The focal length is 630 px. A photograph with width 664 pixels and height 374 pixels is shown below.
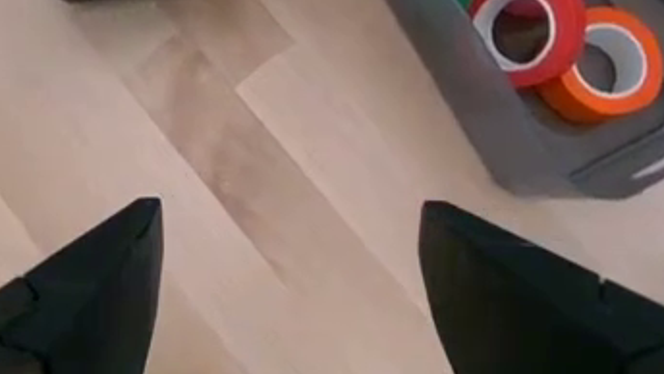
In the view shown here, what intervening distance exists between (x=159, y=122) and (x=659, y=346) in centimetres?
31.6

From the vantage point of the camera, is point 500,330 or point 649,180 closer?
point 500,330

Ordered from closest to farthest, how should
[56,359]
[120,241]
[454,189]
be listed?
[56,359]
[120,241]
[454,189]

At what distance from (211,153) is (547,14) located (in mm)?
196

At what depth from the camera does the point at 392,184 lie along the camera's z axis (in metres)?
0.37

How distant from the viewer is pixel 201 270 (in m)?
0.34

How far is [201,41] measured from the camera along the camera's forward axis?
1.183 feet

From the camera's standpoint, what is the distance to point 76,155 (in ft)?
1.12

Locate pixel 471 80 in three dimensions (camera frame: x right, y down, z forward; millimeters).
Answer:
(69, -55, 327)

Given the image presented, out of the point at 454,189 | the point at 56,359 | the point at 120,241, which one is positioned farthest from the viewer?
the point at 454,189

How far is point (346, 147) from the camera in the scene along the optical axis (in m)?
0.36

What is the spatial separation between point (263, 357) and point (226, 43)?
17.8cm

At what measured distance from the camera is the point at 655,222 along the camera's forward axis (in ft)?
1.27

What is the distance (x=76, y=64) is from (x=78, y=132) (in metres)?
0.04

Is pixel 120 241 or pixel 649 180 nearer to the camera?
pixel 120 241

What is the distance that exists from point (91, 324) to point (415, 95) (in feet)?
1.07

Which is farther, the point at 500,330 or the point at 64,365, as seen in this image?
the point at 500,330

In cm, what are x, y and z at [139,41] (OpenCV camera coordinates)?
(-11.4, -8.6, 35.5)

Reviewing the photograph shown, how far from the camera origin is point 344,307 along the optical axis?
0.35 metres

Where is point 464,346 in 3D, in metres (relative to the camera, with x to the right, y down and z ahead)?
(0.018, 0.022, 0.096)

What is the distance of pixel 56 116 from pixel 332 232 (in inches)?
6.72

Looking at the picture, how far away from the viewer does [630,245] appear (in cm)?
38.2

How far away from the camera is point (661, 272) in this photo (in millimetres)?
382
